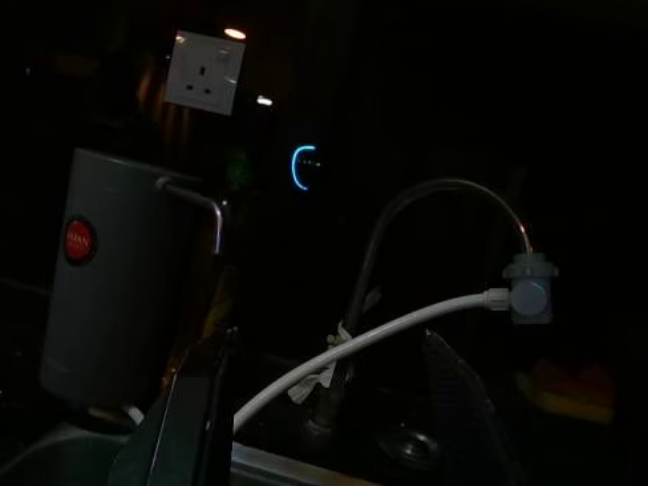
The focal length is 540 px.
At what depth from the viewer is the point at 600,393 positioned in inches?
21.17

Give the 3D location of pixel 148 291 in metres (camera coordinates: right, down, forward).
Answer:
(-0.167, 0.045, 0.502)

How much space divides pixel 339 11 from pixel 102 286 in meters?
0.380

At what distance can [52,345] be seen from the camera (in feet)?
1.643

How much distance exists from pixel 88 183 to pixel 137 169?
0.050m

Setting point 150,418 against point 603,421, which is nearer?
point 150,418

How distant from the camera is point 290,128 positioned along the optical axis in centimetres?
61.1

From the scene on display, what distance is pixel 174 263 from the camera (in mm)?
518

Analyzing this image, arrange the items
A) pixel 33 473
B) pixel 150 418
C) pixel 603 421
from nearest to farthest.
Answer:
pixel 150 418
pixel 33 473
pixel 603 421

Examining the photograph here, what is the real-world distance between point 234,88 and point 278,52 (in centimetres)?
6.2

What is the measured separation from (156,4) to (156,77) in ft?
0.259

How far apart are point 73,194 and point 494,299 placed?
382 millimetres

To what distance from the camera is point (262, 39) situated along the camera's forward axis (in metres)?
0.601

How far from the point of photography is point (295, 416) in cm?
59.4

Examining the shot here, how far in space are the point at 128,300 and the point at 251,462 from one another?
0.196m

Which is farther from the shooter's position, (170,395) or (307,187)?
(307,187)

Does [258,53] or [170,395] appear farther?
[258,53]

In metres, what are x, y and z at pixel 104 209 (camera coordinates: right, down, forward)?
(-0.197, -0.031, 0.472)

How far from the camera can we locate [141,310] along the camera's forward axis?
1.650 feet

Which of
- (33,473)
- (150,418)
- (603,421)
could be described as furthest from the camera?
(603,421)

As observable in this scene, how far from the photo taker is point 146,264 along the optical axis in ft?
1.616

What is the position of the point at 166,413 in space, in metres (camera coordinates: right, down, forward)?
(-0.023, 0.025, 0.078)

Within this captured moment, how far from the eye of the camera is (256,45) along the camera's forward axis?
60.2 cm
